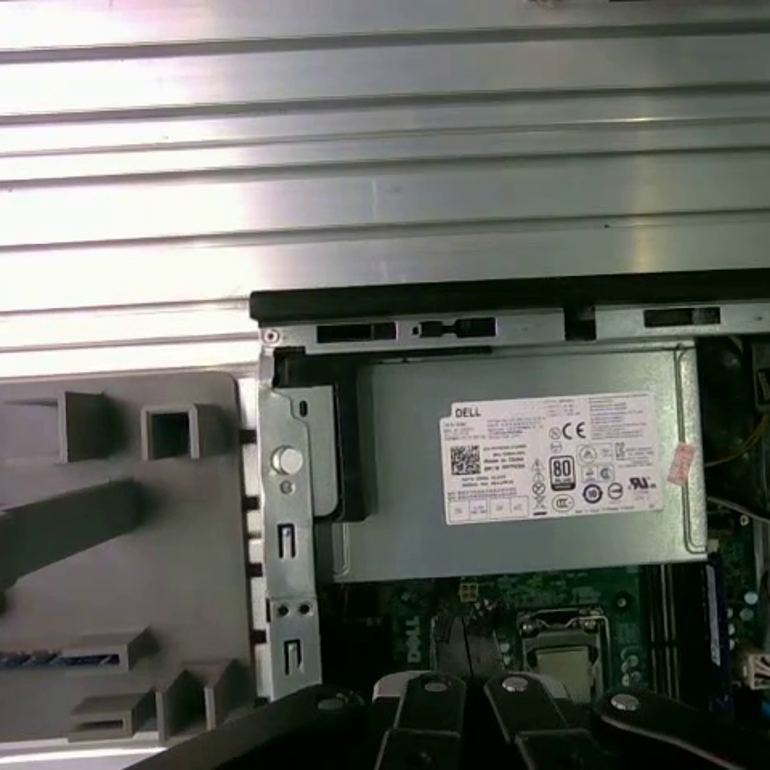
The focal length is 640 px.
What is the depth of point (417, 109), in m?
0.387
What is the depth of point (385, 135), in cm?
38.6
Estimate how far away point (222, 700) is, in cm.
34.4
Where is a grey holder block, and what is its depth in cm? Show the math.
Pixel: (106, 717)
Edges: (108, 695), (112, 738)
Apparent size = sqrt((112 - 108)**2 + (738 - 695)**2) = 43 px
Actual size ~ 2.3 cm
Distance from the camera = focal length * actual size / apparent size = 640 * 2.3 / 43 = 34.2 cm
